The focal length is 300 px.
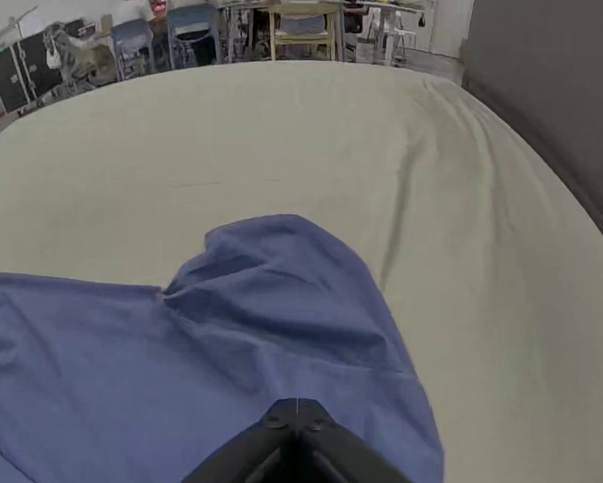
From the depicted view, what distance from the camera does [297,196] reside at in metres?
0.361

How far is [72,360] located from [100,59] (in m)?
4.271

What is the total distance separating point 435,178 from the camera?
0.399 metres

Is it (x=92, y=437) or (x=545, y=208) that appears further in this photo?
(x=545, y=208)

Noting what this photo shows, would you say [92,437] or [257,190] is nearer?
[92,437]

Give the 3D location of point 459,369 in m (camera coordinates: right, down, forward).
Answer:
(0.131, 0.101, 0.208)

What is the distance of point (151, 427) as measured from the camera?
169 mm

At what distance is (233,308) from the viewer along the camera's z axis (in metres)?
0.211

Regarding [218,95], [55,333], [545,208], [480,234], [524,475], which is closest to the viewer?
[524,475]

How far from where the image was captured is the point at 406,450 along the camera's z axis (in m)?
0.164

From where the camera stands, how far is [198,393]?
18.3cm

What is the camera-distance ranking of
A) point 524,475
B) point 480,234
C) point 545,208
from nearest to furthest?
1. point 524,475
2. point 480,234
3. point 545,208

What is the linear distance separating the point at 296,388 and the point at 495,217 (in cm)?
34.2

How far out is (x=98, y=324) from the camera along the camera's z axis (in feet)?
0.760

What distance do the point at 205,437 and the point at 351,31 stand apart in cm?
418.5

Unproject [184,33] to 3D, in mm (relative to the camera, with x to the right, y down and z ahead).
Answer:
(-1061, -1991, 2258)

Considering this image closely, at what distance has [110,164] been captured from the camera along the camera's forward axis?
452mm

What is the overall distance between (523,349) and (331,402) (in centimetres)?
19.9

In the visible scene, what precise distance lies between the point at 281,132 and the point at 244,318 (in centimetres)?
37.4

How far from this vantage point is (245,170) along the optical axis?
405mm

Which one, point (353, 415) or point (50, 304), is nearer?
point (353, 415)

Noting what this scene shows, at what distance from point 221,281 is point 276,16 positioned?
2.844 m

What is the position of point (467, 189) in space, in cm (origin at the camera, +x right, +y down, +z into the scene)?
(23.8, -8.1, 38.7)
